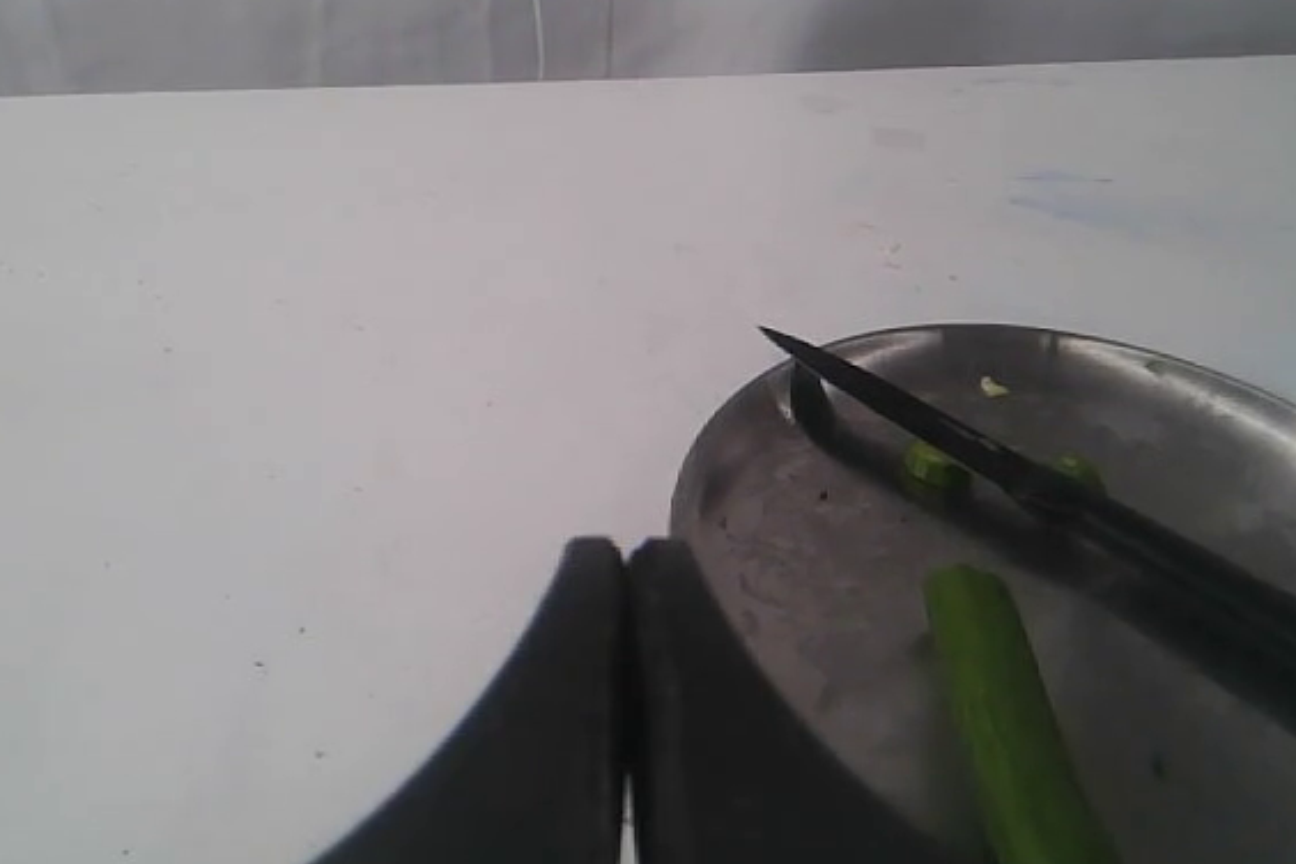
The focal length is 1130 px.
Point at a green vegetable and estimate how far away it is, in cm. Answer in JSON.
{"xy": [929, 467], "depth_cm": 37.2}
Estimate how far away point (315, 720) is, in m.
0.29
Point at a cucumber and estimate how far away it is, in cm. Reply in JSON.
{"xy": [1053, 846], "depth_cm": 24.8}
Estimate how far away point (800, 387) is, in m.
0.41
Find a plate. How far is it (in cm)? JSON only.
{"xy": [1225, 807], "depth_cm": 27.3}
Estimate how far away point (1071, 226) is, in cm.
57.5
